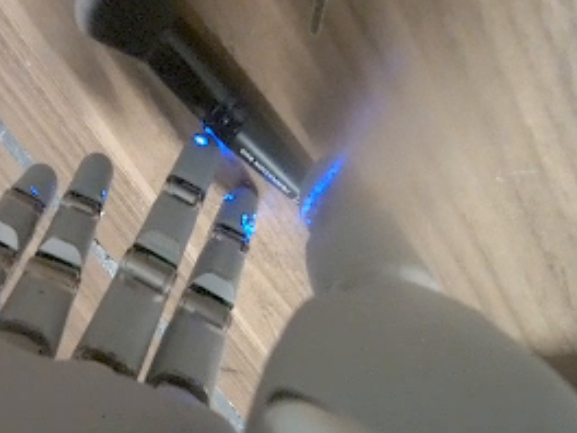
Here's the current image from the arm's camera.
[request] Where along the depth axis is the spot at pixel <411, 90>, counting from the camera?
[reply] 14.5 centimeters
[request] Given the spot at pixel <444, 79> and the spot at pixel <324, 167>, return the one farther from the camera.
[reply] The spot at pixel <324, 167>
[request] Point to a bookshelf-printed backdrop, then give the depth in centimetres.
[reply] Can't see any bookshelf-printed backdrop
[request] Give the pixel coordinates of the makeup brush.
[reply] <180, 49>
